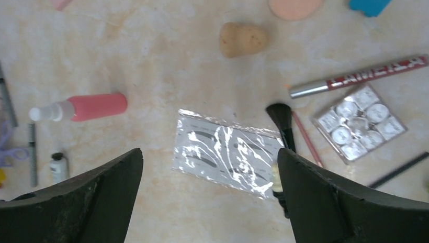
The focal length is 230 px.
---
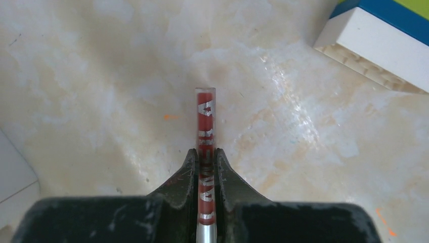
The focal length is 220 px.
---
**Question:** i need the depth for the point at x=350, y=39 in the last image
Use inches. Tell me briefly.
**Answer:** Roughly 4.4 inches.

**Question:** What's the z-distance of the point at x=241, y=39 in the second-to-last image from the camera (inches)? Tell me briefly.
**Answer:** It's about 9.7 inches away.

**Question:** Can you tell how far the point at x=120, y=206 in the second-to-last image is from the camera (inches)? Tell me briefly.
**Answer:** Its depth is about 4.4 inches.

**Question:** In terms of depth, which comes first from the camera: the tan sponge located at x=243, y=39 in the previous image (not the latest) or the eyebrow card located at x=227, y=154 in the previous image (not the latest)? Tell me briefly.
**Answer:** Looks like the tan sponge.

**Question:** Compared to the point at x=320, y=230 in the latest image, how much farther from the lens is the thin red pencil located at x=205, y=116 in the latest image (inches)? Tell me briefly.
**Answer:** Just about 4.1 inches.

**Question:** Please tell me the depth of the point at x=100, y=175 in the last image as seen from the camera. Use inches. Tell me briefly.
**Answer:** Close to 6.7 inches.

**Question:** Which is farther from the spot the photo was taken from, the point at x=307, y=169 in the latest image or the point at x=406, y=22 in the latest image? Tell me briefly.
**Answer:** That would be the point at x=307, y=169 in the latest image.

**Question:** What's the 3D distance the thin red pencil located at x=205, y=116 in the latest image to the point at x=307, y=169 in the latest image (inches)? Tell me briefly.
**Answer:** I get 3.5 inches.

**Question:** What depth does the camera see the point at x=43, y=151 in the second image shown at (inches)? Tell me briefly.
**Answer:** About 6.6 inches.

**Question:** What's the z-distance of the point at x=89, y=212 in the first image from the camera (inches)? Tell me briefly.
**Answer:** 3.3 inches or so.

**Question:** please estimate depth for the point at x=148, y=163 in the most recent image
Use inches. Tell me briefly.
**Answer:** 6.6 inches, roughly.

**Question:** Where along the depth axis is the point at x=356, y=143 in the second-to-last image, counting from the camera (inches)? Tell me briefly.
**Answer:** About 9.8 inches from the camera.

